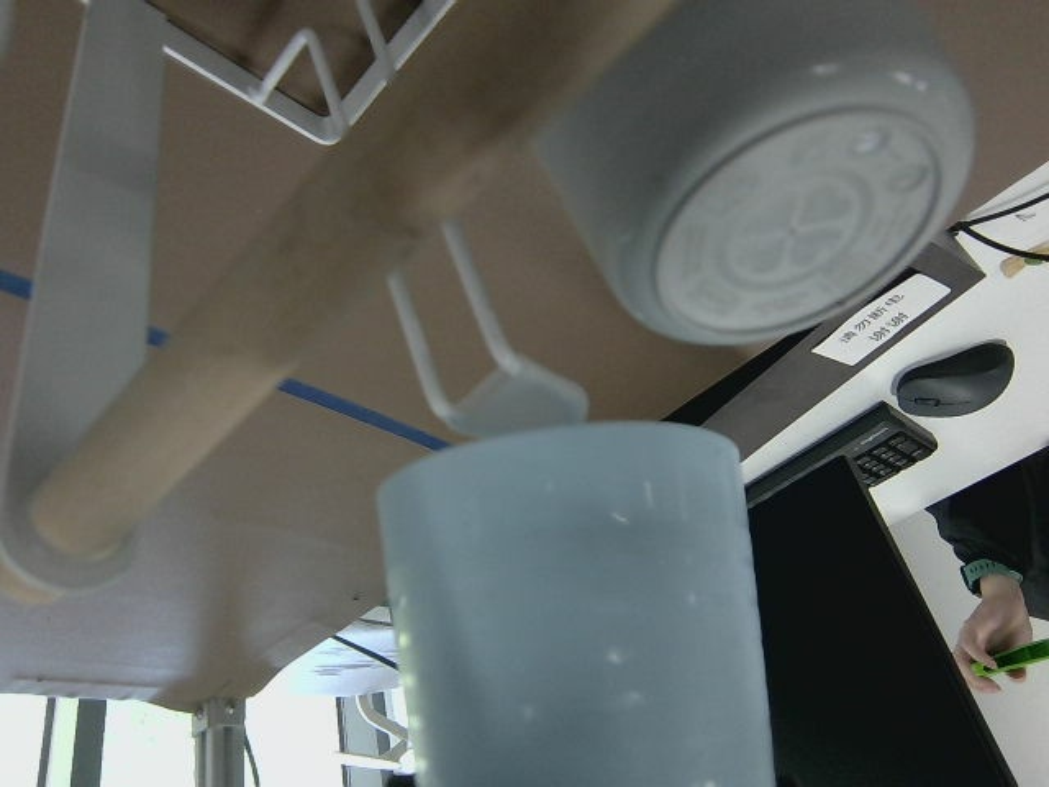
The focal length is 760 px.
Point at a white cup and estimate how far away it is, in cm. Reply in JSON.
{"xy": [574, 597], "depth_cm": 11.9}
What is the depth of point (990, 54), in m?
0.298
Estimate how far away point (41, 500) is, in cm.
10.7
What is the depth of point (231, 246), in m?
0.286
